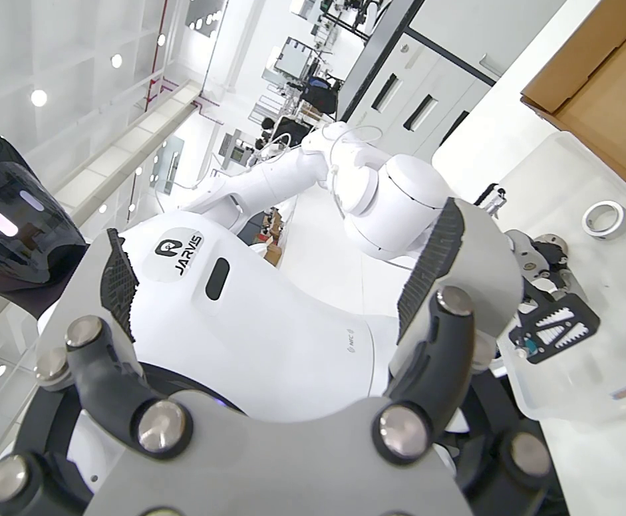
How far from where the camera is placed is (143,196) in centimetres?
575.3

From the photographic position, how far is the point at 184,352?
36.4cm

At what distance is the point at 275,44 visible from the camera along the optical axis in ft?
15.82

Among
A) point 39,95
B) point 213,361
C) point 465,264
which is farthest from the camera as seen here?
point 39,95

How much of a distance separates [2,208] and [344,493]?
0.52 m

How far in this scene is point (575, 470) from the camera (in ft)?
1.18

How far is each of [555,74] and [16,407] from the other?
20.319 feet

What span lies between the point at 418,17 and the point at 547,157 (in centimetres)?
56.5

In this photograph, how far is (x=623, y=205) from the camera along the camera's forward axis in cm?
39.5

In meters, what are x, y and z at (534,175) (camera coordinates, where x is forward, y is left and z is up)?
(0.534, -0.368, 0.136)

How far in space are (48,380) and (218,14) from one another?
6557mm

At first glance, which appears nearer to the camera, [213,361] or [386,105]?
[213,361]

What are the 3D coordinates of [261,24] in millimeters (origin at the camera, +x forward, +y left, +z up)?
(4663, 868, 3807)

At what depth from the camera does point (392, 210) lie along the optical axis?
0.32 meters

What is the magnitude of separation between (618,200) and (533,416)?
29.0cm

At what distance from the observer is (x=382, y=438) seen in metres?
0.06

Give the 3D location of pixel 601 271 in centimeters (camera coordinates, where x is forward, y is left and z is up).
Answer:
(39.8, -34.9, -1.8)

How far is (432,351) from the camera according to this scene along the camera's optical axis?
0.07m

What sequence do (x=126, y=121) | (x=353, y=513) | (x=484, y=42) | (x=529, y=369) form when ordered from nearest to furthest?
1. (x=353, y=513)
2. (x=529, y=369)
3. (x=484, y=42)
4. (x=126, y=121)

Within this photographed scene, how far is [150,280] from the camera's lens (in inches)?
14.99

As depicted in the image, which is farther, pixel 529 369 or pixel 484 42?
pixel 484 42

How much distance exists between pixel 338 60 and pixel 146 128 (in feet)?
11.21

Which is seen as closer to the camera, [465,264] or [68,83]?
[465,264]
